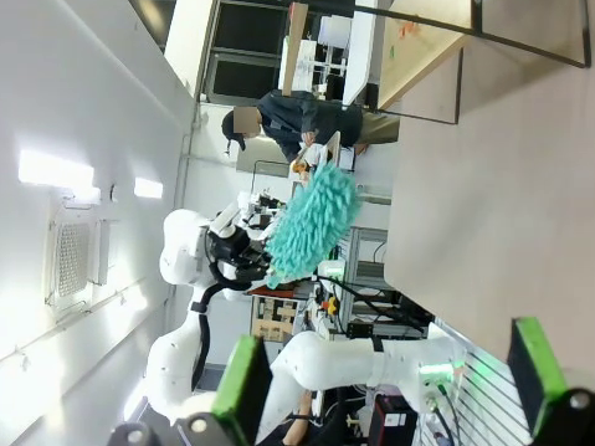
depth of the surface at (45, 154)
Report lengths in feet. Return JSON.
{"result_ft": 8.0}

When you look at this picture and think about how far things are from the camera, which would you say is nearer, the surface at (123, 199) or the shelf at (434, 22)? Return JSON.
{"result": "shelf at (434, 22)"}

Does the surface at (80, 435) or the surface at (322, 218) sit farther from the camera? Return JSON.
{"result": "surface at (80, 435)"}

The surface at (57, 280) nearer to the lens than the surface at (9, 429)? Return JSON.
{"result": false}

